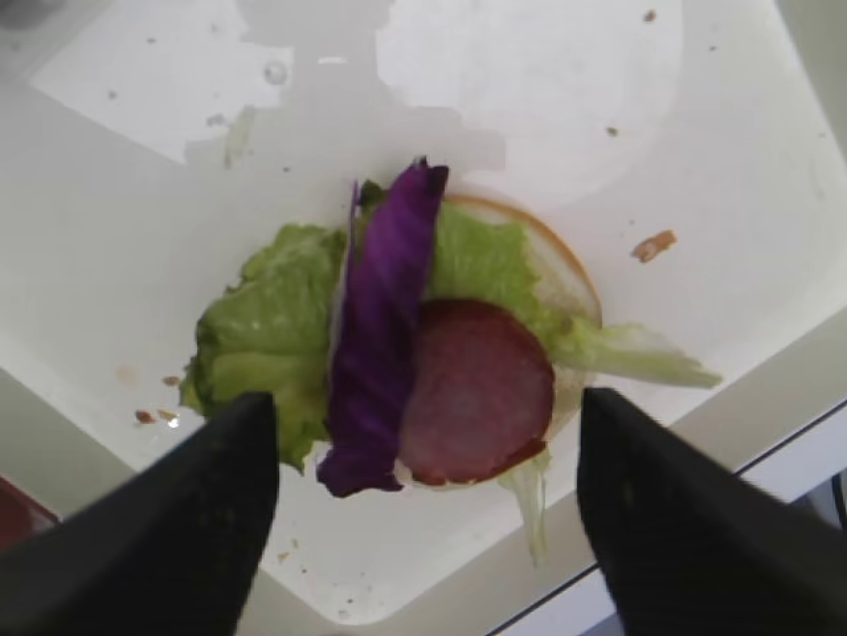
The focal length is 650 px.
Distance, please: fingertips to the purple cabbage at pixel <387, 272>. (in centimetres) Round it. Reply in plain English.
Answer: Right now, the purple cabbage at pixel <387, 272> is 5 centimeters from the gripper tips.
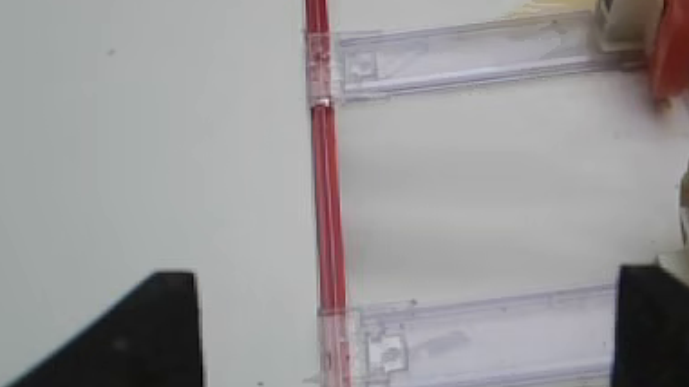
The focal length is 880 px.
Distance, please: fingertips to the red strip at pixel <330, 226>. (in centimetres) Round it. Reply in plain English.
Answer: Right now, the red strip at pixel <330, 226> is 25 centimeters from the gripper tips.
